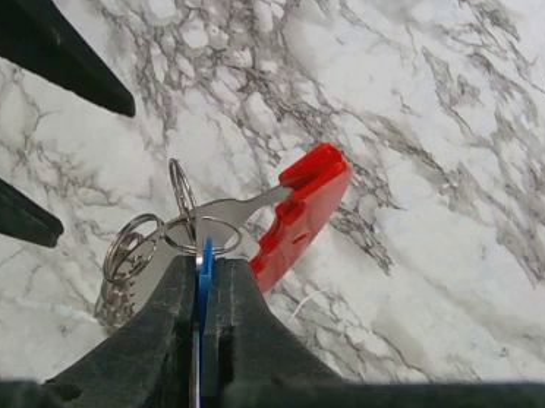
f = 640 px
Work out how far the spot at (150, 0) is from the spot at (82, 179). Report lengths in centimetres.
Around 17.9 cm.
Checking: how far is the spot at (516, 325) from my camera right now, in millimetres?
Around 501 mm.
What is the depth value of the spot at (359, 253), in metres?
Around 0.498 m.
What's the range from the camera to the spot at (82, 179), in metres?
Around 0.479 m.
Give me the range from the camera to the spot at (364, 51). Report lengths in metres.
Around 0.571 m.
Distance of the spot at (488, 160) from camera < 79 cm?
Yes.
